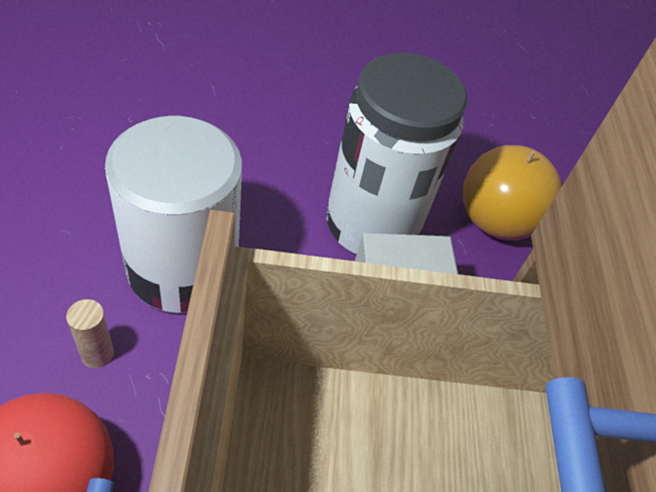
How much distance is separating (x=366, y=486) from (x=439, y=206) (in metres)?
0.232

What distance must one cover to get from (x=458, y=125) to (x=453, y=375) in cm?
15.4

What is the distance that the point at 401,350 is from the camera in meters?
0.387

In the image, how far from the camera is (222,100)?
55.6 centimetres

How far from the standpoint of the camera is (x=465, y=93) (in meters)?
0.393

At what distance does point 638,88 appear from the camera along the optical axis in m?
0.229

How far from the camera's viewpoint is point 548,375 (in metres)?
0.402

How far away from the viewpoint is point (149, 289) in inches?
16.09

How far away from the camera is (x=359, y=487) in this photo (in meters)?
0.370

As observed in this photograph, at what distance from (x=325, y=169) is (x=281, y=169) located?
0.035 metres

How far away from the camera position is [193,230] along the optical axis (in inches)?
14.19

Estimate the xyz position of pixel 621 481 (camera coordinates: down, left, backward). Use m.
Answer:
(0.075, -0.093, -0.209)

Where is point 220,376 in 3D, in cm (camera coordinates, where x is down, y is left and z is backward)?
(5.7, 4.7, -28.6)

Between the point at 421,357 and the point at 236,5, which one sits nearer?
the point at 421,357

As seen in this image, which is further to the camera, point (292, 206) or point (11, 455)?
point (292, 206)

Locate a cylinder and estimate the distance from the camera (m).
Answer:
[90, 333], 0.367 m

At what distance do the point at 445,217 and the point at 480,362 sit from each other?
5.89 inches

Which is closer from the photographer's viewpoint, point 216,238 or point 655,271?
point 655,271
